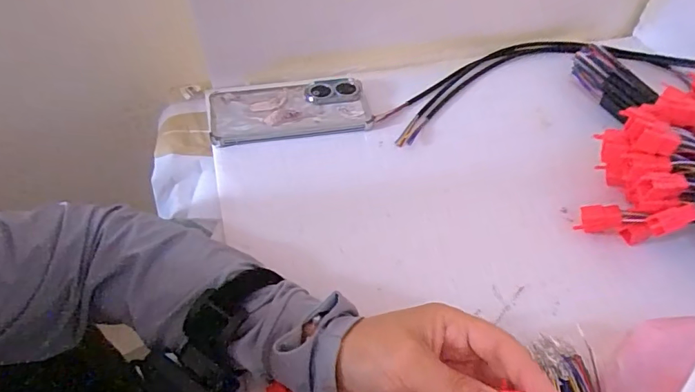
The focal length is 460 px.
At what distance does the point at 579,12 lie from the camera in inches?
21.81

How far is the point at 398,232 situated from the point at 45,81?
47.4 cm

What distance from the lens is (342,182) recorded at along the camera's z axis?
439 millimetres

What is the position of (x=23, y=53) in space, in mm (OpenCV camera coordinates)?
(-374, -164, 535)

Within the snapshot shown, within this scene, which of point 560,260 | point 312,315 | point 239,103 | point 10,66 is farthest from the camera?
point 10,66

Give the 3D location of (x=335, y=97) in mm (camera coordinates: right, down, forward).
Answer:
(-13, -105, 494)

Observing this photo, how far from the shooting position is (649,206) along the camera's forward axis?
1.273 ft

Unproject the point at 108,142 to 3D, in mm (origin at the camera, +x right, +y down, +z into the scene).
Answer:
(-322, -72, 622)

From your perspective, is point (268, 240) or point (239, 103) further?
point (239, 103)

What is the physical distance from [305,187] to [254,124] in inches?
3.68

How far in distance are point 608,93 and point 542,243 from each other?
0.706 ft

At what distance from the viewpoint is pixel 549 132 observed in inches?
19.66

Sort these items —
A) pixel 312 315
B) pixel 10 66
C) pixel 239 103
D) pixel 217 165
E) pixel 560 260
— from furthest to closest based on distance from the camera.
pixel 10 66
pixel 239 103
pixel 217 165
pixel 560 260
pixel 312 315

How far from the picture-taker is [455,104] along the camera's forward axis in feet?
1.671

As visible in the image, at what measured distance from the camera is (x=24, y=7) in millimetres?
495

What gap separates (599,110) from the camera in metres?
0.510

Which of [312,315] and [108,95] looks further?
[108,95]

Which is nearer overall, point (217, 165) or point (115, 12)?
point (217, 165)

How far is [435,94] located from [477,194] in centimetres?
14.7

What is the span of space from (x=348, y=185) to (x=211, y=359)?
200 mm

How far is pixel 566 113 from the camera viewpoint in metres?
0.512

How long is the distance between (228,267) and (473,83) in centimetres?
36.2

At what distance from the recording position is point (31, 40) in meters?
0.524
